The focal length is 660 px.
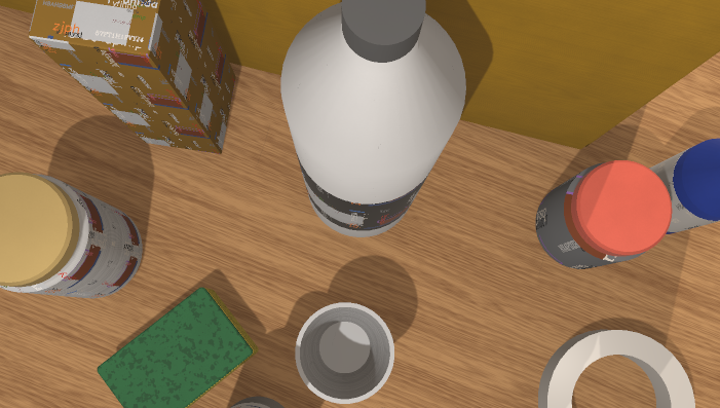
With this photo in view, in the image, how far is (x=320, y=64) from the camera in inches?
10.79

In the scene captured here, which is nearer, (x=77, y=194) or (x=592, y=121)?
(x=77, y=194)

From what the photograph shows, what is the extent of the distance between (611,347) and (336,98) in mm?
339

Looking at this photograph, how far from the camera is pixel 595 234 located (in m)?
0.44

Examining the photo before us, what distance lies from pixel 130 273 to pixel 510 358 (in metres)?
0.31

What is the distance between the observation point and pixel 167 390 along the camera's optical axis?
47.1 cm

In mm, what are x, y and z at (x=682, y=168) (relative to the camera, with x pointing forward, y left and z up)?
(459, -225, 25)

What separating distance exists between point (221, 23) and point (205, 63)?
0.04 m

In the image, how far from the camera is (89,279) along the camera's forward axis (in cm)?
44.2

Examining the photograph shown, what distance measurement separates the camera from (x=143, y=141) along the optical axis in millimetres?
543

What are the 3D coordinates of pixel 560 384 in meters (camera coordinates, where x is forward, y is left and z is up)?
(0.493, -0.152, -0.137)

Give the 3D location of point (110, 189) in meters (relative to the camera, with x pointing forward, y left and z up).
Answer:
(0.535, 0.204, 0.012)

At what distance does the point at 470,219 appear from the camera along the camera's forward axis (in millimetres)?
538

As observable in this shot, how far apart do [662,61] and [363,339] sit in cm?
29.0

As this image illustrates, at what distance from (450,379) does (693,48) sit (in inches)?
11.60

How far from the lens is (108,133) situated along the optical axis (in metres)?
0.54

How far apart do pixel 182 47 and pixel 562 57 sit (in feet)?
0.75

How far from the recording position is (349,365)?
1.677 ft

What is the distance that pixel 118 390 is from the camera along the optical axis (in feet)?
1.54
